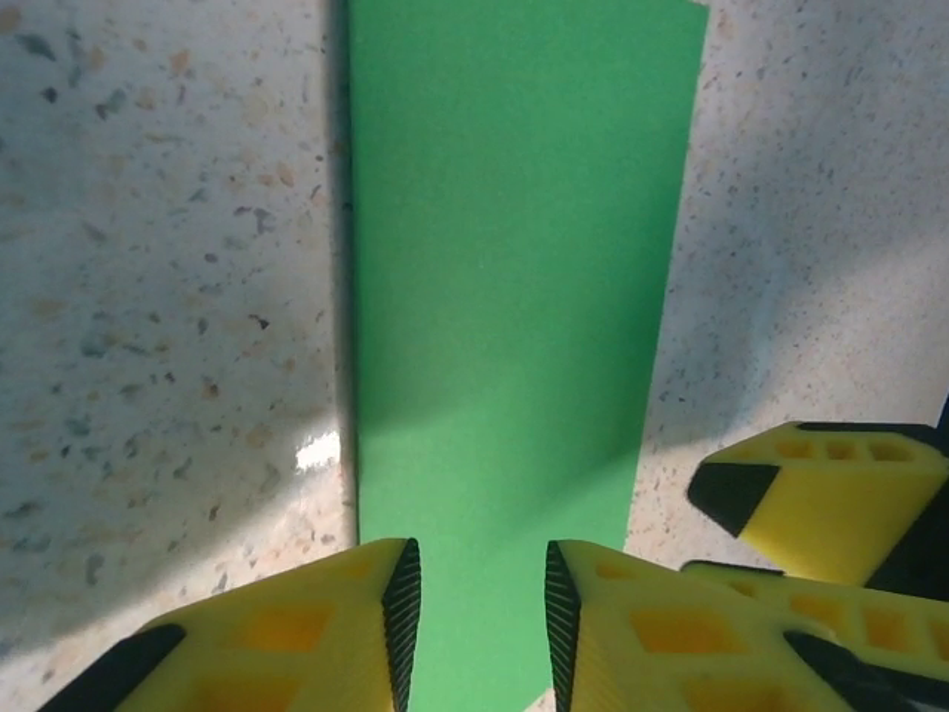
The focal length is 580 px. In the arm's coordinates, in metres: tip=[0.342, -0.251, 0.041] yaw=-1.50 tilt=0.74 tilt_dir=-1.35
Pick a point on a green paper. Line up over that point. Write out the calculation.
Green paper: pixel (522, 125)
Going straight down, the gripper lands at: (381, 487)
Offset right in the image ≈ 0.036 m
Offset up in the image ≈ 0.067 m
Image right, in the arm's axes = (cos(yaw), sin(yaw)) = (cos(-1.50), sin(-1.50)) = (0.071, -0.997)
Image up, in the arm's axes = (-sin(yaw), cos(yaw)) = (0.997, 0.071)
Move = offset right * image right + offset up * image up = 0.036 * (0.071, -0.997) + 0.067 * (0.997, 0.071) = (0.069, -0.031) m
Goal = tip + move = (0.342, -0.251) + (0.069, -0.031) = (0.411, -0.282) m
Length of the move = sqrt(0.069^2 + (-0.031)^2) = 0.076 m
Lined up already (within 0.02 m)? 0.076 >= 0.02, so no
